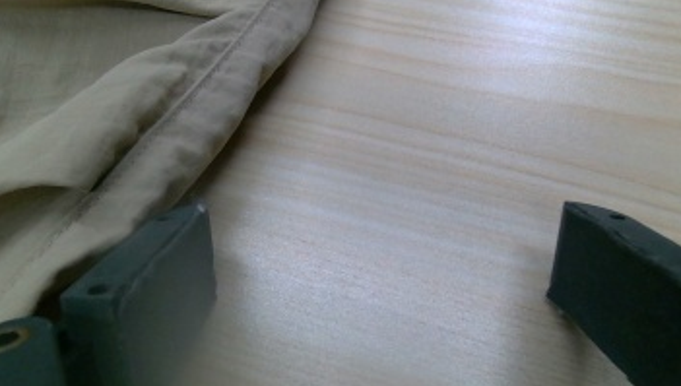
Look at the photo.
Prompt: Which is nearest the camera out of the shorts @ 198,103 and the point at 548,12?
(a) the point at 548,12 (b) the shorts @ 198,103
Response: b

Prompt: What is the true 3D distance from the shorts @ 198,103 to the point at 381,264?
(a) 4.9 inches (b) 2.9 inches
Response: b

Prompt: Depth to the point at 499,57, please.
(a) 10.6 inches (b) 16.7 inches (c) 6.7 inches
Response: c

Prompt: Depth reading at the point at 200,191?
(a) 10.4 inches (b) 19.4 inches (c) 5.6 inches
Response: c

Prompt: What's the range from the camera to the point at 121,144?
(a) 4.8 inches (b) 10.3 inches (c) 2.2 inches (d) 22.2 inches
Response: a

